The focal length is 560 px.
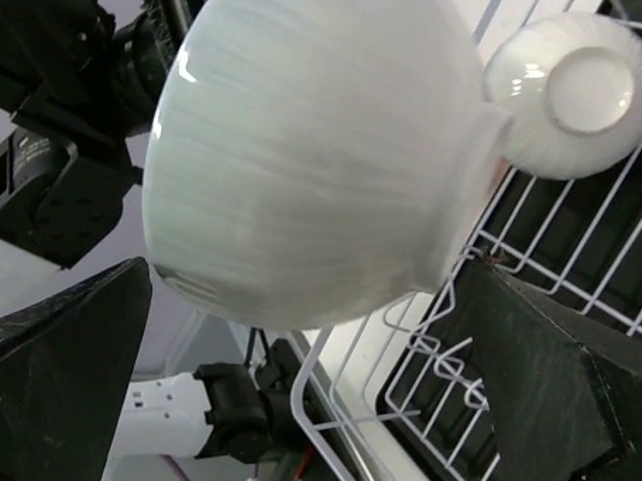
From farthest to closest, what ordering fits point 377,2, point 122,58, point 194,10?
1. point 122,58
2. point 194,10
3. point 377,2

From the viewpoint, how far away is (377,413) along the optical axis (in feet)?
1.699

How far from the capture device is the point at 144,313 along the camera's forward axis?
14.9 cm

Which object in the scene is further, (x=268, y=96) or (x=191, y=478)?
(x=191, y=478)

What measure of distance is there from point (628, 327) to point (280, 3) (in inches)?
13.36

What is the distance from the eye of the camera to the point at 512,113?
358 millimetres

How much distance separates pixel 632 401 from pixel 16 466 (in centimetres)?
9.1

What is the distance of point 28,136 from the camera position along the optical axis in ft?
1.004

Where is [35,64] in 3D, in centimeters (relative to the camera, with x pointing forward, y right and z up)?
(24.9, -13.1, 8.1)

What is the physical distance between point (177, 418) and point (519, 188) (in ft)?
1.184

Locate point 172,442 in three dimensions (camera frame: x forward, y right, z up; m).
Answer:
(0.516, -0.135, -0.183)

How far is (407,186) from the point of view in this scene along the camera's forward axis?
0.416ft

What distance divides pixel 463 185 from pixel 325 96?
39mm

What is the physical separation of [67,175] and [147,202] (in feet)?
0.598

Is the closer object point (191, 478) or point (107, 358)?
point (107, 358)

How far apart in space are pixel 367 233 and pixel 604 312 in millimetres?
309

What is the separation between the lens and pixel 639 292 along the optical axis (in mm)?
361

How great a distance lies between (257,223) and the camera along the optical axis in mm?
125

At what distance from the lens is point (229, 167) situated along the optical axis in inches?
4.76

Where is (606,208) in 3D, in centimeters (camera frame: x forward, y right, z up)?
(38.6, 20.1, 2.3)

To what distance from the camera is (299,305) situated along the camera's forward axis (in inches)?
5.54

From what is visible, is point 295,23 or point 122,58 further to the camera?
point 122,58

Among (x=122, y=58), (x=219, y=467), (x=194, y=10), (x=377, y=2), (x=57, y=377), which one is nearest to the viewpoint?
(x=57, y=377)
